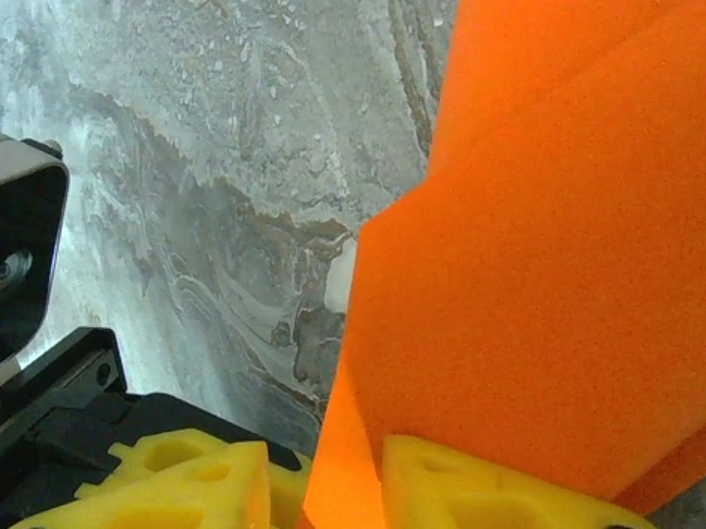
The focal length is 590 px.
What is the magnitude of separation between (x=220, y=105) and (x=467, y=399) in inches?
4.62

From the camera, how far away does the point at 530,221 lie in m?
0.069

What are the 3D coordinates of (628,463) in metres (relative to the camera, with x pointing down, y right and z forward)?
(0.023, 0.032, 0.069)

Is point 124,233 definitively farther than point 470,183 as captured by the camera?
Yes

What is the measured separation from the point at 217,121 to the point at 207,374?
0.261ft

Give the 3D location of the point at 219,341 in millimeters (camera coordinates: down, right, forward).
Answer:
(23, -41, 177)

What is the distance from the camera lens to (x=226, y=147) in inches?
6.41

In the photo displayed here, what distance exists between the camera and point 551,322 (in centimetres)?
7.0

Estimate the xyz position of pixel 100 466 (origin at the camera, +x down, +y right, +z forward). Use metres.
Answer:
(0.040, -0.050, 0.113)

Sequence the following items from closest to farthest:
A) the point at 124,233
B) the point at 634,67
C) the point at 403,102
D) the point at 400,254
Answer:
the point at 634,67
the point at 400,254
the point at 403,102
the point at 124,233

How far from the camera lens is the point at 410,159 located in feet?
0.350

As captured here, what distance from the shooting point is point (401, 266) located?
0.270ft

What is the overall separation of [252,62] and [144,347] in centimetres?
13.4

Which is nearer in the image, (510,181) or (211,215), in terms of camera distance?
(510,181)

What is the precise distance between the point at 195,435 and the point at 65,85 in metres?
0.255

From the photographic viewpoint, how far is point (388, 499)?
85 mm

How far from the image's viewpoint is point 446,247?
7.7cm

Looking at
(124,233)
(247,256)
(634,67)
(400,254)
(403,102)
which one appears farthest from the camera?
(124,233)

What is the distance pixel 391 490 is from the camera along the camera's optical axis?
0.276 feet

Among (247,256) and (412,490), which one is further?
(247,256)

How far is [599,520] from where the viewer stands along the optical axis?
0.067m

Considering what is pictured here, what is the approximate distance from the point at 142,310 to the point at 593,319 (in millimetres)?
198
